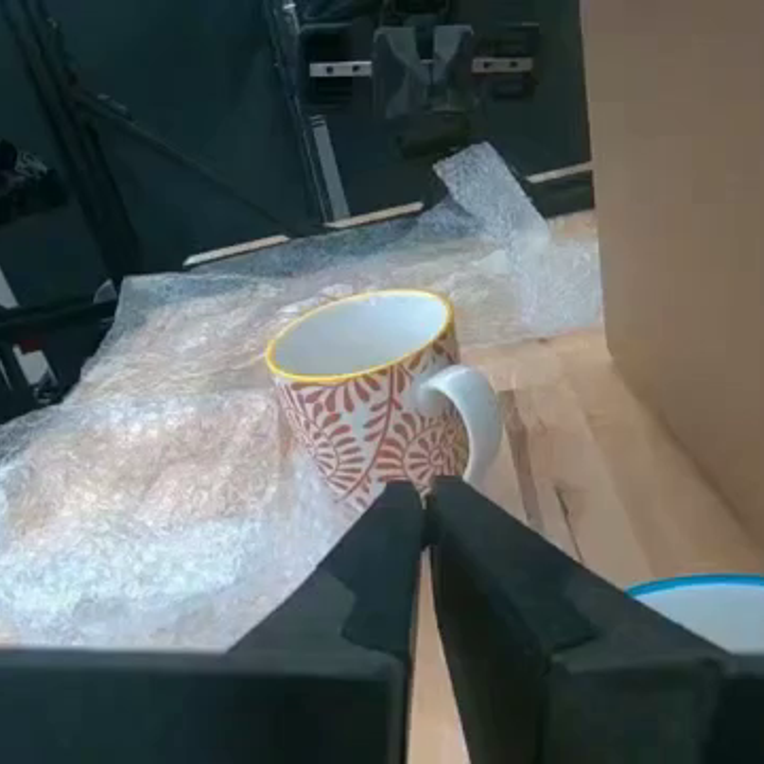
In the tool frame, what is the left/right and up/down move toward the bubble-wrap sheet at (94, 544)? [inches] 5.7 inches to the left / 5.7 inches down
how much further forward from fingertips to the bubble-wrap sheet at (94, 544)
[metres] 0.206 metres
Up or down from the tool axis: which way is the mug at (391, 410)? down
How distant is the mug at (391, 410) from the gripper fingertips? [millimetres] 160 millimetres
